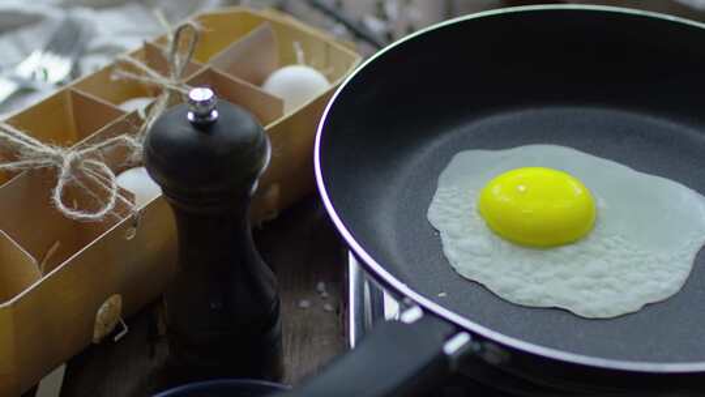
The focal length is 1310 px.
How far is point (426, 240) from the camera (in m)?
0.755
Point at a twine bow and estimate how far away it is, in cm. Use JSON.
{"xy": [172, 69], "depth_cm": 78.9}
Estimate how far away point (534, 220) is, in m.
0.739
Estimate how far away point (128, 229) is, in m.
0.690
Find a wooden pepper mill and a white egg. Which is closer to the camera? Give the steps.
Wooden pepper mill: pixel (214, 242), depth ~ 65.6 cm
White egg: pixel (295, 85), depth ~ 82.4 cm
Depths: 65.6 < 82.4
Answer: wooden pepper mill
